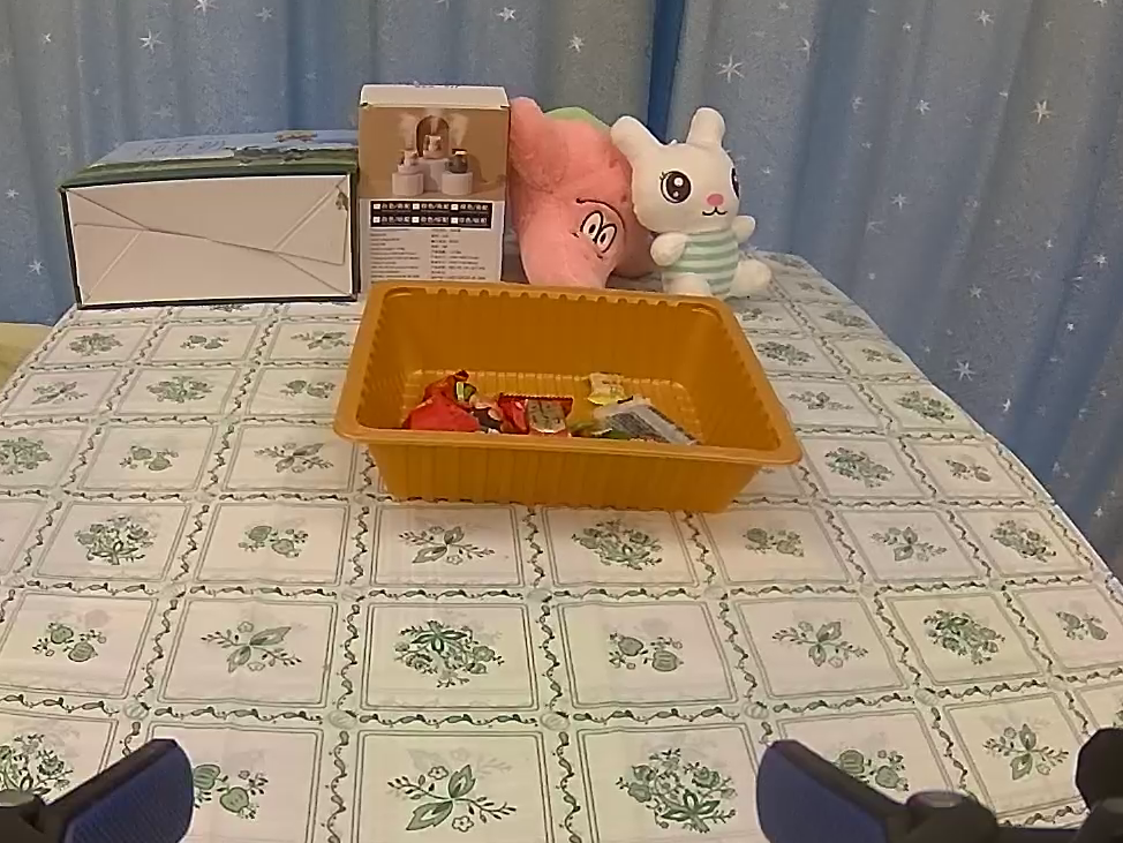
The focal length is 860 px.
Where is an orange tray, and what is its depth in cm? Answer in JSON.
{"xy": [680, 353], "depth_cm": 64.6}
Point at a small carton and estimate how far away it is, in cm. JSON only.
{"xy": [430, 145], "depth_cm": 70.8}
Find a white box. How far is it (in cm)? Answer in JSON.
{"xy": [251, 212], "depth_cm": 71.2}
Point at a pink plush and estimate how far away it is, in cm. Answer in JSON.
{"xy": [571, 177], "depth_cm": 75.3}
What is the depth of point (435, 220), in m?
0.750
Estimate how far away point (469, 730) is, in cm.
39.9
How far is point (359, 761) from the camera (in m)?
0.380
